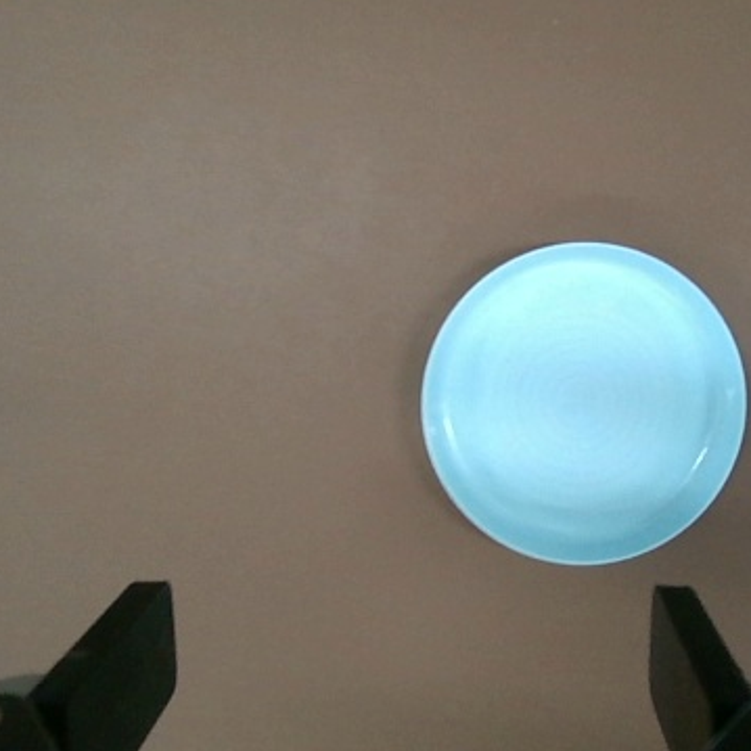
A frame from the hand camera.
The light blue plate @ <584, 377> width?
about 18.6 centimetres
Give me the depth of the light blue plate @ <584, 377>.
about 47.8 centimetres
